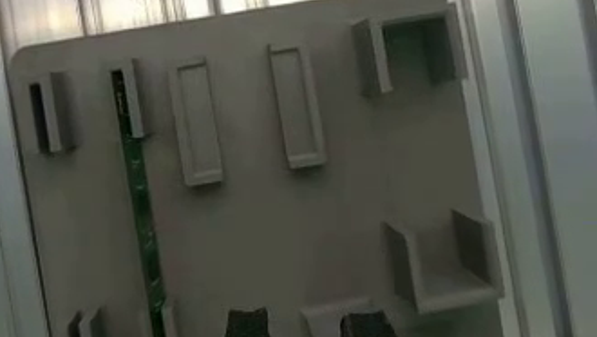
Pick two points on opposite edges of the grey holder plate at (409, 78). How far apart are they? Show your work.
True size ≈ 20.5 cm
Edge pixels: (42, 278), (478, 209)
Size in pixels = √((478 - 42)² + (278 - 209)²) = 441 px
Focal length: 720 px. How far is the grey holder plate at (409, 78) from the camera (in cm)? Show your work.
Distance = focal length · true size / size in pixels = 720 · 20.5 / 441 = 33.5 cm
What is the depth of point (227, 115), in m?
0.332
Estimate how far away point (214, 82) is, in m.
0.332
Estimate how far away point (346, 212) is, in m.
0.334
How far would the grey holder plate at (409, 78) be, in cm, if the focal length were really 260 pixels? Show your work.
Distance = focal length · true size / size in pixels = 260 · 20.5 / 441 = 12.1 cm
